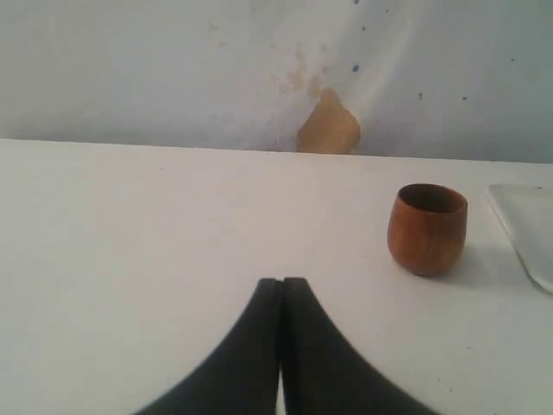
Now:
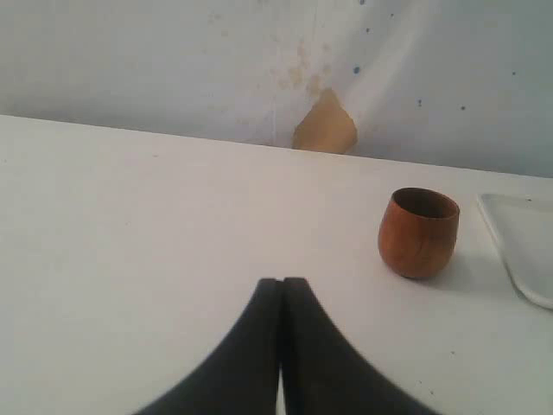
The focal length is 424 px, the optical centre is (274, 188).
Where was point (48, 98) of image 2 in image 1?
[53, 117]
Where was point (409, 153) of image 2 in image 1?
[414, 148]
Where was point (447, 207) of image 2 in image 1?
[454, 201]
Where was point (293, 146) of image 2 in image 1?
[297, 149]
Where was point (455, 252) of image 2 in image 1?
[466, 245]
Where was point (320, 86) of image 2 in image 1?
[321, 87]
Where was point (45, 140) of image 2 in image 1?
[51, 159]
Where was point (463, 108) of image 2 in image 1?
[465, 98]
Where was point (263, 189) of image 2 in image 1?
[270, 194]
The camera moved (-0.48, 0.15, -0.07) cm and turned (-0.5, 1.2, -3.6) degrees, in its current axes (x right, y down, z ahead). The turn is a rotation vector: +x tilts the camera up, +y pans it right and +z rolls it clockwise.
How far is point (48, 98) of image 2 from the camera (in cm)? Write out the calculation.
Same point in image 1: (53, 117)
Lens distortion: small
Corrected for the turn = (53, 117) rotated by (0.5, -1.2, 3.6) degrees = (46, 98)
Disparity in x = 46 - 48 = -2 px, too small to triangulate
Depth by eye ~ 76.9 cm
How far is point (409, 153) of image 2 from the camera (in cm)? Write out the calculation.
Same point in image 1: (414, 148)
Lens distortion: small
Corrected for the turn = (414, 148) rotated by (0.5, -1.2, 3.6) degrees = (407, 153)
Disparity in x = 407 - 409 = -2 px, too small to triangulate
Depth by eye ~ 75.2 cm
